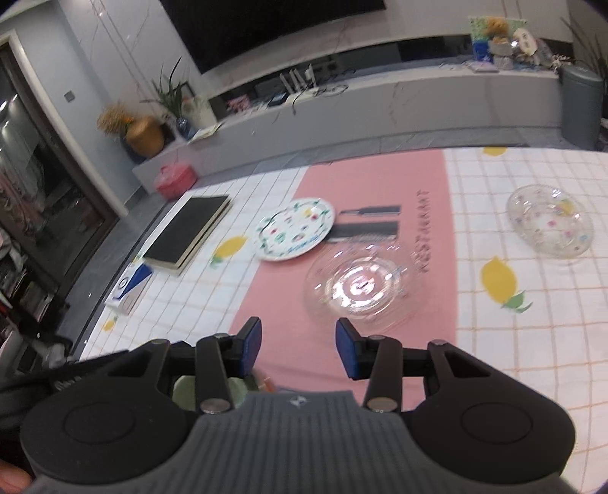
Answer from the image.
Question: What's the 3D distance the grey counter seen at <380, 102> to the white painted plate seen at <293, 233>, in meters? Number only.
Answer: 1.18

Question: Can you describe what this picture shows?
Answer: A black two-fingered gripper is over a table with a lemon-patterned cloth, a pink strip, a spotted plate, clear dishes and a dark notebook, with a living area behind.

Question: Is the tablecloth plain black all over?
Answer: No, it is mostly white with grid lines, lemons and a pink section.

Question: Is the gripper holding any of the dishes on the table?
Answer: No, none of those dishes

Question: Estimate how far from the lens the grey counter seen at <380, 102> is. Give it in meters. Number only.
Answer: 1.28

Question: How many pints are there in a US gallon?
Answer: Eight pints

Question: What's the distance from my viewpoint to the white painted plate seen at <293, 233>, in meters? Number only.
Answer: 0.47

